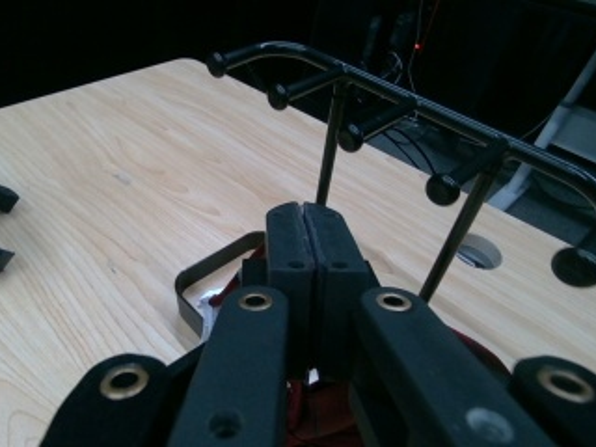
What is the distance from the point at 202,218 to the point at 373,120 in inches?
9.93

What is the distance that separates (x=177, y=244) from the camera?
0.36 meters

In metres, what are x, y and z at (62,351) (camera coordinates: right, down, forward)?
(-0.167, 0.090, 0.274)

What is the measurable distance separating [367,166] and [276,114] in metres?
0.16

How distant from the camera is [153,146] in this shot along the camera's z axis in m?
0.47

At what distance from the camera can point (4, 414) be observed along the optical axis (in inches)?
9.36

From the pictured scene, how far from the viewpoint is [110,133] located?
482mm

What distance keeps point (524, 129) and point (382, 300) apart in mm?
2037

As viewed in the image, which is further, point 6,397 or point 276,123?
point 276,123

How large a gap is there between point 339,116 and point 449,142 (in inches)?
62.14

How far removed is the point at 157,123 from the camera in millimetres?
512

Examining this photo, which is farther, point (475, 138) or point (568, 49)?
point (568, 49)

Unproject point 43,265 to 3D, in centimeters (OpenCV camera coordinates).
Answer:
(-21.4, 3.5, 32.5)

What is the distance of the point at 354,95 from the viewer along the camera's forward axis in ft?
5.76

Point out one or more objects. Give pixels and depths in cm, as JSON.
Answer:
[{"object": "rack", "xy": [472, 131], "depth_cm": 18.3}]

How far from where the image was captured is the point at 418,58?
1.82 meters

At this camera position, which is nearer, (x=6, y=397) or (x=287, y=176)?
(x=6, y=397)

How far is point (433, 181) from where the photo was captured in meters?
0.15
